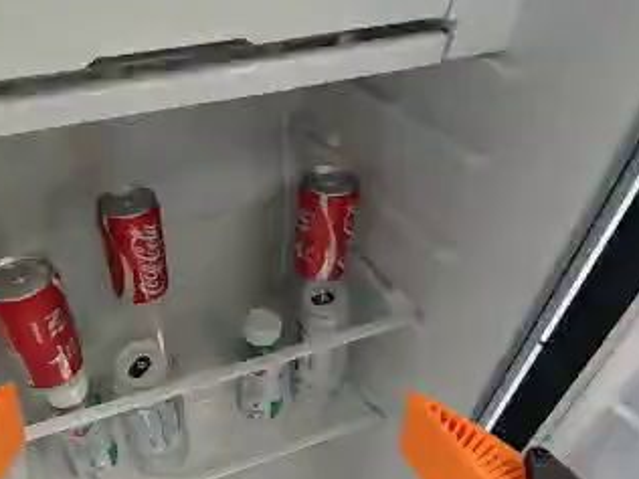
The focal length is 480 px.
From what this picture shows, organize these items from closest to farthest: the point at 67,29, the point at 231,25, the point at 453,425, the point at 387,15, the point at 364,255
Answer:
the point at 453,425
the point at 67,29
the point at 231,25
the point at 387,15
the point at 364,255

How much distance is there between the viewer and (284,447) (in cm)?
54.4

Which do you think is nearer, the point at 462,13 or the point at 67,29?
the point at 67,29

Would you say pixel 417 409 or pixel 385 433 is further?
pixel 385 433

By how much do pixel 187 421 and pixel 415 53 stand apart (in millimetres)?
405

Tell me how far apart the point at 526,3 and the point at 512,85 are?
46 millimetres

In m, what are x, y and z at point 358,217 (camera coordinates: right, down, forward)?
(0.038, -0.021, 0.535)

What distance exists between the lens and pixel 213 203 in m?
0.606

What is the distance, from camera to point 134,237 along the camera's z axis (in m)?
0.407

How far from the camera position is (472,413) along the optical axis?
45.5cm

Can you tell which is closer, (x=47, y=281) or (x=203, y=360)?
(x=47, y=281)

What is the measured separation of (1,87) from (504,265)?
346mm

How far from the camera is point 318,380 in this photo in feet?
1.797

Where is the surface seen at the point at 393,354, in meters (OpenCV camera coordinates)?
(0.077, 0.126, 0.535)

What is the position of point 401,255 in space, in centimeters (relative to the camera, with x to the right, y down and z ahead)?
(7.5, 1.8, 49.0)

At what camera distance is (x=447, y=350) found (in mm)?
462

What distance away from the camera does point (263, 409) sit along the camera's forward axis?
543mm

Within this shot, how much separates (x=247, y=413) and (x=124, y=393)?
190 mm

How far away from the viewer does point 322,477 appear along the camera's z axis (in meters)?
0.700

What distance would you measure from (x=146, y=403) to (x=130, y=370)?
47mm

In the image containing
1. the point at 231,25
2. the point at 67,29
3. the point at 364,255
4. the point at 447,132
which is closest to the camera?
the point at 67,29

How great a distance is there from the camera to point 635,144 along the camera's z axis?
1.005 ft

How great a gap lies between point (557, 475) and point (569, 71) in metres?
0.254
